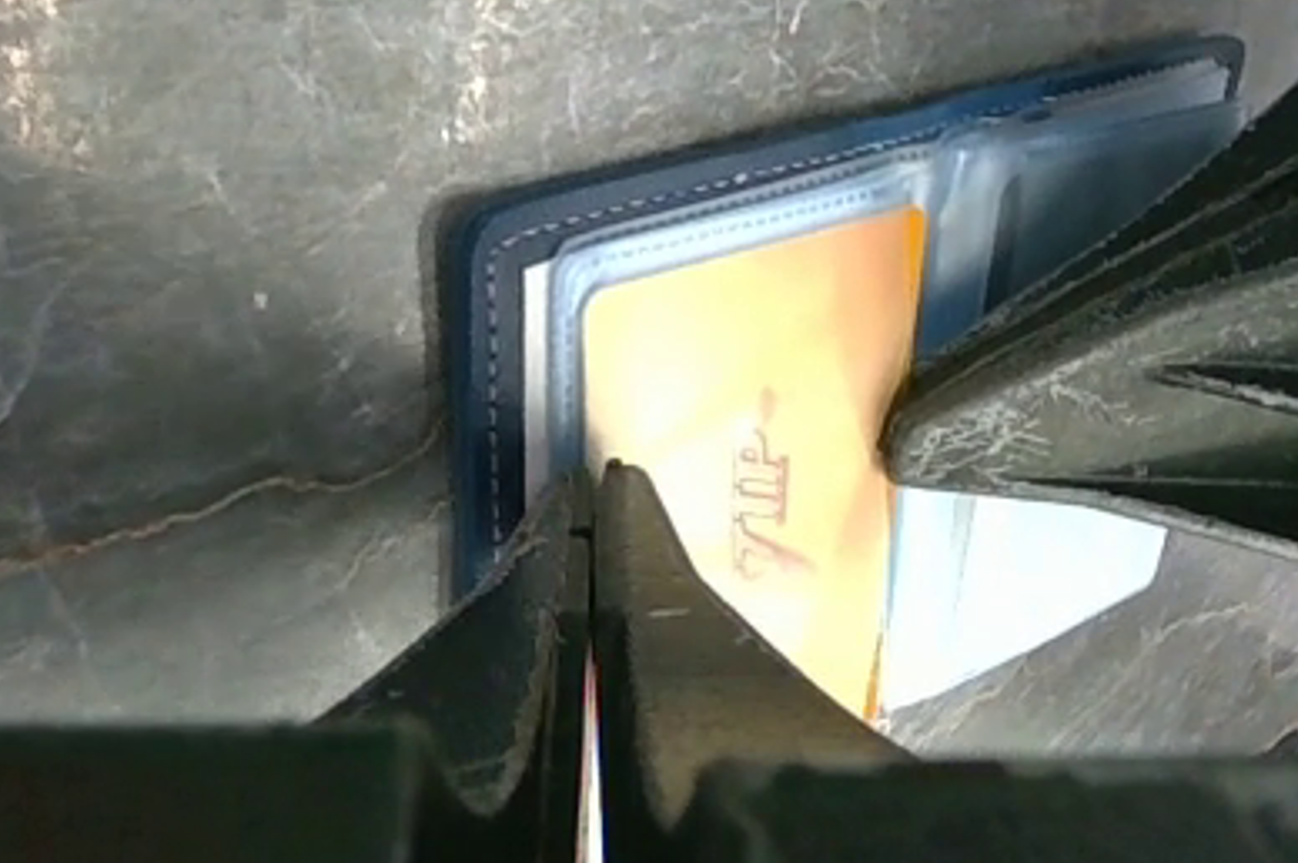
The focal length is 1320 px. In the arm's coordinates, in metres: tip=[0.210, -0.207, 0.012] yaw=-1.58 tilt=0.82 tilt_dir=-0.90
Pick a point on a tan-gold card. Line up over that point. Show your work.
Tan-gold card: pixel (740, 372)
Spot straight below the gripper: (549, 482)
Gap right in the image ≈ 0.025 m
Gap up in the image ≈ 0.009 m
Image right, in the arm's axes = (cos(yaw), sin(yaw)) = (cos(-1.58), sin(-1.58)) = (-0.009, -1.000)
Image up, in the arm's axes = (-sin(yaw), cos(yaw)) = (1.000, -0.009)
Move = gap right × image right + gap up × image up = 0.025 × (-0.009, -1.000) + 0.009 × (1.000, -0.009) = (0.009, -0.025) m
New position = tip + move = (0.210, -0.207) + (0.009, -0.025) = (0.219, -0.232) m
Length of the move = √(0.009² + (-0.025)²) = 0.027 m
Already lined up (within 0.02 m)? 0.027 ≥ 0.02, so no
